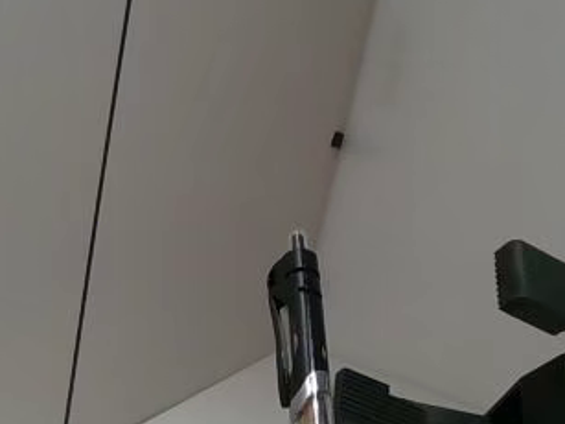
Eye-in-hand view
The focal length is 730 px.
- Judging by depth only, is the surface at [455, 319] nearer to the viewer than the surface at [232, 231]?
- nope
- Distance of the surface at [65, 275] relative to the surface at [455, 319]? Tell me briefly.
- roughly 49.0 cm
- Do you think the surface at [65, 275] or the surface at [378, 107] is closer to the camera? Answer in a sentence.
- The surface at [65, 275] is in front.
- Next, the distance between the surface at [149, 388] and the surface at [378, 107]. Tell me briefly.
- Approximately 41.4 cm.
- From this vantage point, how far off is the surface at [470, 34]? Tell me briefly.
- Depth: 79.8 cm.
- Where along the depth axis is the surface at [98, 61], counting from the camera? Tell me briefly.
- Looks like 47.1 cm.
